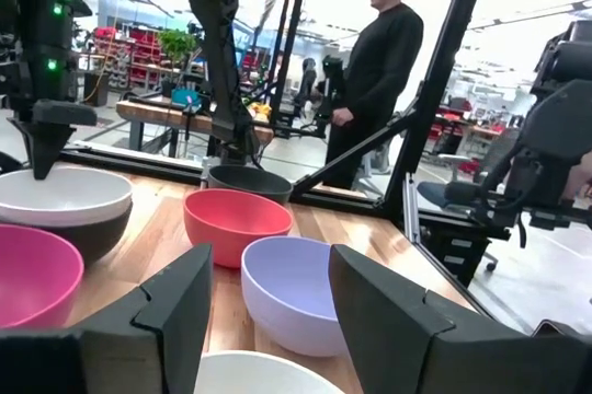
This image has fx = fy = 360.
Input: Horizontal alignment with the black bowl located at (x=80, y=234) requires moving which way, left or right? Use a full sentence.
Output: Measured against the claw, the black bowl located at (x=80, y=234) lies left.
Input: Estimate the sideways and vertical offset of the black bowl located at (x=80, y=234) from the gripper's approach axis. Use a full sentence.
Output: In the gripper's frame, pointing the fingers straight at the black bowl located at (x=80, y=234) calls for a shift of 17.4 cm to the left and 9.7 cm down.
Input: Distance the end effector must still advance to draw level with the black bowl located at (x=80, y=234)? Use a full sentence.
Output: The black bowl located at (x=80, y=234) lies ahead of the gripper tips, along the gripper axis, by 22.2 cm.
